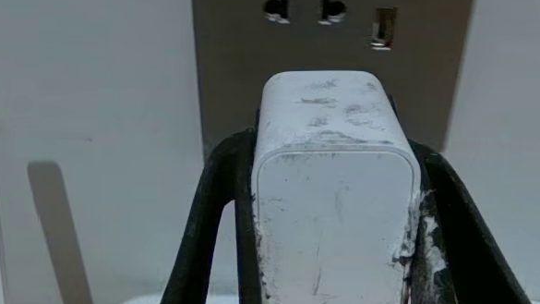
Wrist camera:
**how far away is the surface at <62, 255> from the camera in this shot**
Looks like 31.4 cm.

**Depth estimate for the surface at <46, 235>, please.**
Roughly 31.4 cm.

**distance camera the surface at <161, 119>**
Somewhere near 28.8 cm.

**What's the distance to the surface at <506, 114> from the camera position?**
Estimated at 27.3 cm.

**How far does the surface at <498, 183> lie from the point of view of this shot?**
Depth: 29.1 cm.

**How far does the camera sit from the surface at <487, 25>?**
Depth: 25.0 cm.

